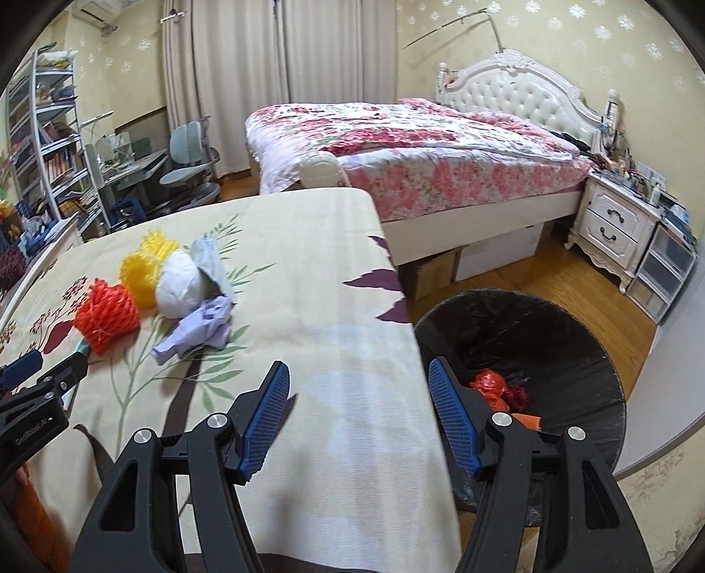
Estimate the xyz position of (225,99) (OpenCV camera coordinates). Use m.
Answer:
(-1.258, -1.863, 2.052)

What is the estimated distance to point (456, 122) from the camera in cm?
120.5

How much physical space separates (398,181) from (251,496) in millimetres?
733

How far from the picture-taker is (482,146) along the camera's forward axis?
792mm

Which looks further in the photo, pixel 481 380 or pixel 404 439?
pixel 481 380

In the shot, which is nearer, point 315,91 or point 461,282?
point 461,282

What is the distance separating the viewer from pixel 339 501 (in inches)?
4.14

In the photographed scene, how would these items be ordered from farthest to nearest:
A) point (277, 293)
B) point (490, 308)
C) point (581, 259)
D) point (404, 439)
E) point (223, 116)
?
1. point (223, 116)
2. point (581, 259)
3. point (490, 308)
4. point (277, 293)
5. point (404, 439)

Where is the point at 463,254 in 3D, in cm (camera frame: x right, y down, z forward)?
(46.2, -13.6, 108.7)

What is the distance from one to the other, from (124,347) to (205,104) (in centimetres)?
287.3

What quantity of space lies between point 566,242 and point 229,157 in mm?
3102

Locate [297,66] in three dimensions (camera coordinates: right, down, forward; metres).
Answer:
(-0.574, -2.262, 2.120)

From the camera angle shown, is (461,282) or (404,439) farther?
(461,282)

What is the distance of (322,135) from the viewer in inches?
27.73

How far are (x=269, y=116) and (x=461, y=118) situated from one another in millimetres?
1321

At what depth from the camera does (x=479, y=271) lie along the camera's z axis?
1.211 meters

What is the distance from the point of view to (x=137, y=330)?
188mm

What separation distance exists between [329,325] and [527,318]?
269 mm

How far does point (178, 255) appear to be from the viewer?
200 mm

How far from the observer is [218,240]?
0.294 m

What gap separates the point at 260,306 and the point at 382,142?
634mm

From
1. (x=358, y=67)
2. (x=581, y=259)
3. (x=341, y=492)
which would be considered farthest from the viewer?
(x=358, y=67)

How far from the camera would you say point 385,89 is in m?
2.644
